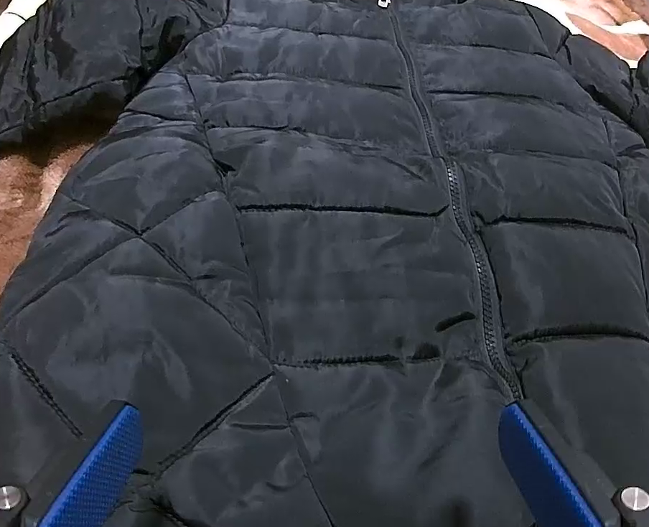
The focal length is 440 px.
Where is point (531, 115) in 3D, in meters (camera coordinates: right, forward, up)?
(0.161, 0.303, 0.116)

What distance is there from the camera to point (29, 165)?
25.9cm

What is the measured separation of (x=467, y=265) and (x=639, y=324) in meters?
0.11

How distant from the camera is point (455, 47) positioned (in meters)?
0.35

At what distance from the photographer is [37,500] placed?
2.38 inches

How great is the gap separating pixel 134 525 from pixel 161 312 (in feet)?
0.27

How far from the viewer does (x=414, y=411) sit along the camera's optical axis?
17.1 cm

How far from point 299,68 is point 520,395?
0.841 ft

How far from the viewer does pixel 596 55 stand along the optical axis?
0.37m

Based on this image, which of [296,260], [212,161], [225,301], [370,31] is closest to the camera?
[225,301]

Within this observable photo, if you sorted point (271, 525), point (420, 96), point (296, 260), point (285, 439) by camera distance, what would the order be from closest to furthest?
1. point (271, 525)
2. point (285, 439)
3. point (296, 260)
4. point (420, 96)

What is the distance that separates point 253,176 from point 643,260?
0.25 meters

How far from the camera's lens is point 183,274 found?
0.18 metres

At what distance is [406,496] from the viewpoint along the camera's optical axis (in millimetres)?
149

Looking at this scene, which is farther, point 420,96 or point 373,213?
point 420,96

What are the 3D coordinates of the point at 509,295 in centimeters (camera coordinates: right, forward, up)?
(9.2, 20.5, -1.5)

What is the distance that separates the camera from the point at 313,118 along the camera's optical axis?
0.28 meters

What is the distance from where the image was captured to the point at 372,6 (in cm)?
39.1

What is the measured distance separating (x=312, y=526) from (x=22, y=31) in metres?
0.42

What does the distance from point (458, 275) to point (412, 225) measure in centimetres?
3.7

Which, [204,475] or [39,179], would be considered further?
[39,179]

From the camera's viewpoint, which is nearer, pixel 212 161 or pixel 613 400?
pixel 613 400

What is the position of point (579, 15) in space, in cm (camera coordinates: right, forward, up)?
(38.0, 50.2, 37.3)
